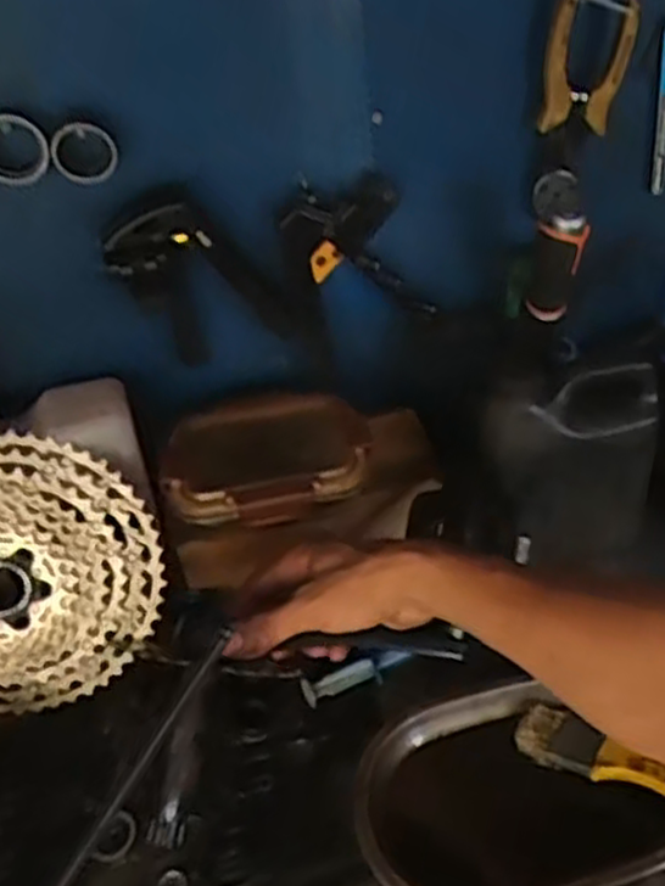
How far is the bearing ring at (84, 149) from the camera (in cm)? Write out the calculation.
Opposite edges: (49, 154), (119, 154)
Real span ≈ 4.4 cm
Apparent span = 119 - 49 = 70 px
Focal length ≈ 920 px
Depth = focal length × real span / apparent span = 920 × 4.4 / 70 = 57.8 cm
